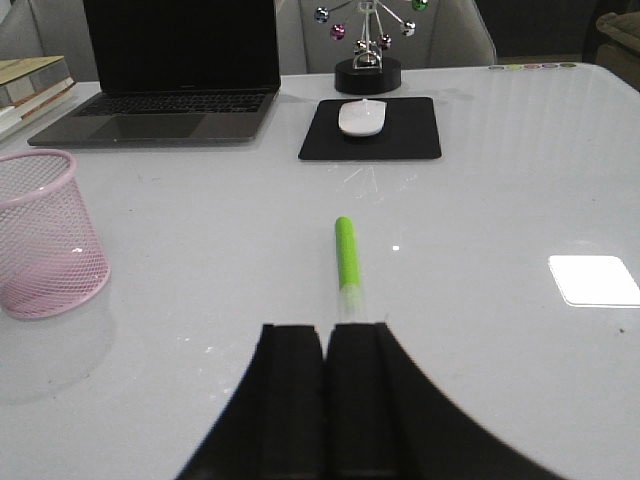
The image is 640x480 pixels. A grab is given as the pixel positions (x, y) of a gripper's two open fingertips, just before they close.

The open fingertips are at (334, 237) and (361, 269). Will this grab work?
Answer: No

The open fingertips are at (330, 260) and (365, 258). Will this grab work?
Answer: Yes

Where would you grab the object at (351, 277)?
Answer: [[325, 253], [369, 250]]

